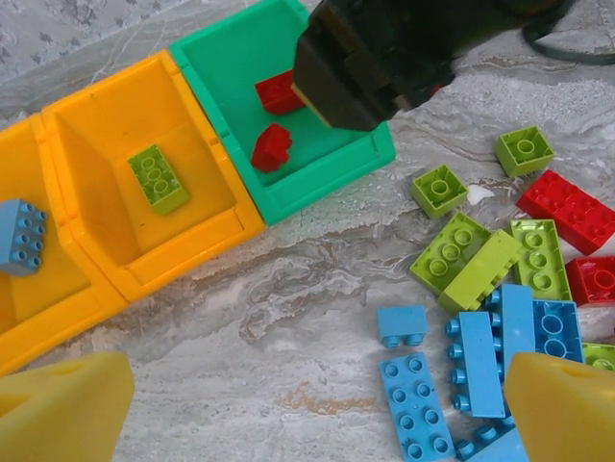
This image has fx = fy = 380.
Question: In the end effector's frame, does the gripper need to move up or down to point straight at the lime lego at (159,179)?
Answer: Shift down.

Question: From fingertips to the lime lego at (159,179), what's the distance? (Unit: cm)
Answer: It measures 29.5cm.

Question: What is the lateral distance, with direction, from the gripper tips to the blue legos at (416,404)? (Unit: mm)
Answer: My estimate is 65mm right.

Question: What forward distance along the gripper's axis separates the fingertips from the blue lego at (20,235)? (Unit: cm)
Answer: Around 22.3cm to go.

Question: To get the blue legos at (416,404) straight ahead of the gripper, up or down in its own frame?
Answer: Move the gripper down.

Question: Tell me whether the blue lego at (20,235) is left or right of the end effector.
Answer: Left.

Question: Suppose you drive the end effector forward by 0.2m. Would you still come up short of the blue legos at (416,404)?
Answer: No.

